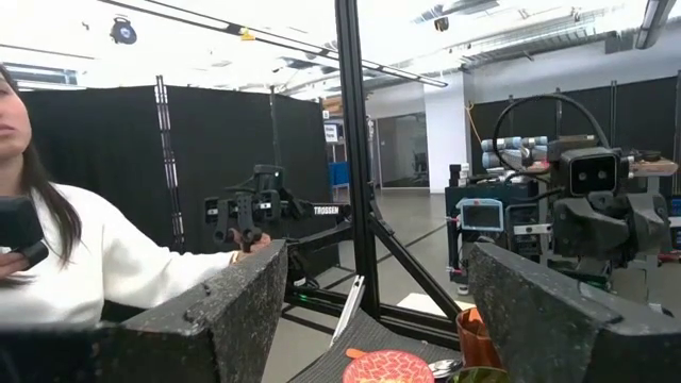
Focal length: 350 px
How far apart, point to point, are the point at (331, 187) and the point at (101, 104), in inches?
82 inches or so.
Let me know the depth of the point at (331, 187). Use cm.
Roughly 357 centimetres from the viewpoint.
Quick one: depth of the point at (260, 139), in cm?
Approximately 275 centimetres.
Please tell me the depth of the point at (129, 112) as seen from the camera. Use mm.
The depth is 2146 millimetres.
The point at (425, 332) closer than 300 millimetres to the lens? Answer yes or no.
no
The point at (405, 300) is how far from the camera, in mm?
Roughly 787 millimetres from the viewpoint.
